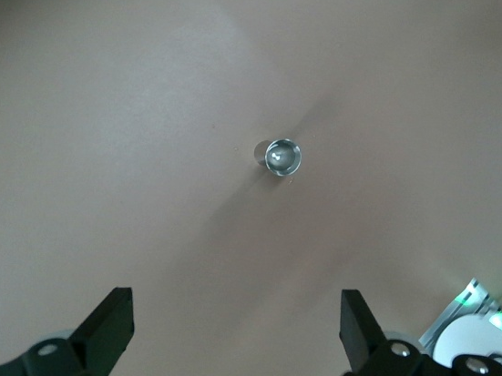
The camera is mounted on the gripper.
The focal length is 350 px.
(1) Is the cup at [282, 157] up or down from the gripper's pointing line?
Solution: In the gripper's frame, pointing straight at the cup at [282, 157] requires the gripper to move up.
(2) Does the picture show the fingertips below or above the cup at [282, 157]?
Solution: The fingertips appear below the cup at [282, 157] in the picture.
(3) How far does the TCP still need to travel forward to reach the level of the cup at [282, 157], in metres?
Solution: For the fingertips to be even with the cup at [282, 157], the arm must advance 0.378 m.
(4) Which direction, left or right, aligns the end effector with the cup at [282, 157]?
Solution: With the gripper as reference, the cup at [282, 157] sits to the right.
